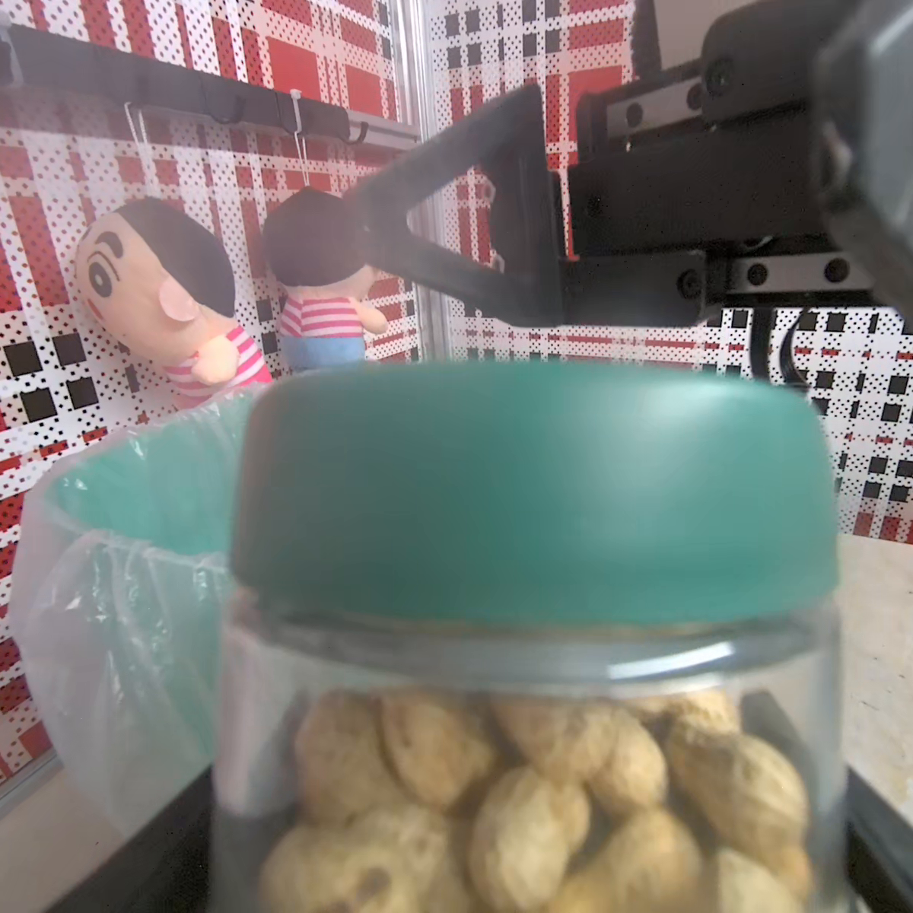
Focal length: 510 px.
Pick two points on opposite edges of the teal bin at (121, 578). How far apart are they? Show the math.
Physical size ≈ 15.4 cm
Edge pixels: (96, 802), (142, 426)
Size in pixels = √((142 - 96)² + (802 - 426)²) = 379 px
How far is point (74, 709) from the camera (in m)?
0.159
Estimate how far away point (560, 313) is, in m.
0.166
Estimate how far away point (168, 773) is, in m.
0.154
